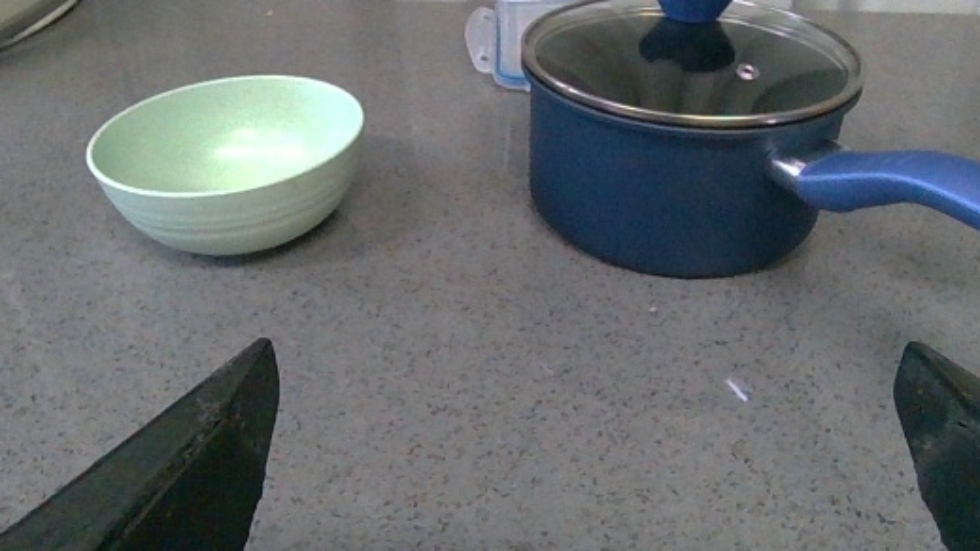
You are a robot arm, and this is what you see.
Question: Could you work out how far sideways the hand needs to shift to line up with the pale green bowl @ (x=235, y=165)?
Answer: Left: 167 millimetres.

Question: Approach-axis distance from fingertips to the pale green bowl, please.
Answer: 305 millimetres.

